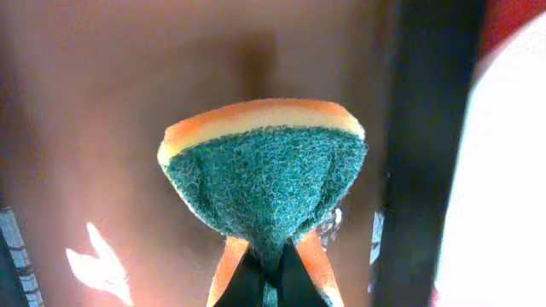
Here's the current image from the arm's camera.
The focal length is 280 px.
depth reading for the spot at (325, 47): 11.2 centimetres.
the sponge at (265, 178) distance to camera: 7.1 centimetres.
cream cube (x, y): No cream cube visible.
